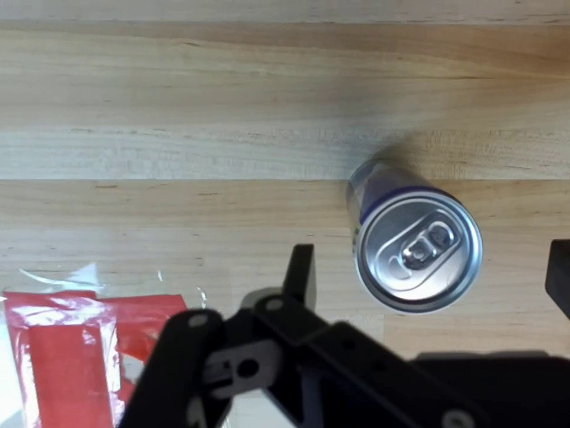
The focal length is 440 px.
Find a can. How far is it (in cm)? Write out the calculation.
Position in the image: (418, 239)
Opposite edges: (372, 295), (437, 187)
Size in pixels = sqrt((437 - 372)**2 + (295 - 187)**2) = 126 px
True size ~ 5.2 cm
Distance = focal length * true size / size in pixels = 440 * 5.2 / 126 = 18.2 cm
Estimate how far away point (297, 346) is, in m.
0.097
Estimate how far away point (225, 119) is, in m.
0.289
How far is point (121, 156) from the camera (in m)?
0.292
